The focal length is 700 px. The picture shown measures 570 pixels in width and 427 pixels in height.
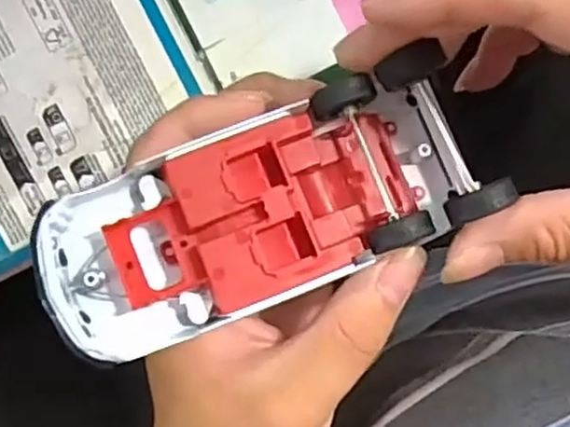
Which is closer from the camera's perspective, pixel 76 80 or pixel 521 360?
pixel 521 360

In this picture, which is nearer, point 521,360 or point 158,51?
point 521,360

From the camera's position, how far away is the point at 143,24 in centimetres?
31.2

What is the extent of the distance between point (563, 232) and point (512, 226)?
0.013 meters

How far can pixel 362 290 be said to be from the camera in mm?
207

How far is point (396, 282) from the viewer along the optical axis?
21.0cm

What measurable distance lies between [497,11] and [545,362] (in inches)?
5.90

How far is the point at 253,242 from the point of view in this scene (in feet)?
0.658

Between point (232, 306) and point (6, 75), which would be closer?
point (232, 306)

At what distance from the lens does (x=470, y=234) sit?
0.200 metres

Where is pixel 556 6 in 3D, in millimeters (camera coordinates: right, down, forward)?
(63, -48, 165)

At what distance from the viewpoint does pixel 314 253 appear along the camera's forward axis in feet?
0.669

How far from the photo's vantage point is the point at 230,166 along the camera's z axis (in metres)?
0.206

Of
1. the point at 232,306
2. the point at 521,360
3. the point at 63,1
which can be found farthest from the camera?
the point at 63,1

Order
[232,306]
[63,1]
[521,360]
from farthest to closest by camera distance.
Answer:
[63,1] > [521,360] > [232,306]

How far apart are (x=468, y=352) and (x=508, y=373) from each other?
0.020 meters

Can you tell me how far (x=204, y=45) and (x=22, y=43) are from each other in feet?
0.273

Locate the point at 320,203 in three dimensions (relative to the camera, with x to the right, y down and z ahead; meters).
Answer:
(0.011, -0.003, 0.217)

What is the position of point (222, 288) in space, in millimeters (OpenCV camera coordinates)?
(-18, 22, 199)

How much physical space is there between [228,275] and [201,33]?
151mm

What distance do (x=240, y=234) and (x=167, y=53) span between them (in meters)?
0.142

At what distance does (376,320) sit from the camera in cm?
20.7

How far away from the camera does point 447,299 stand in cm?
34.3
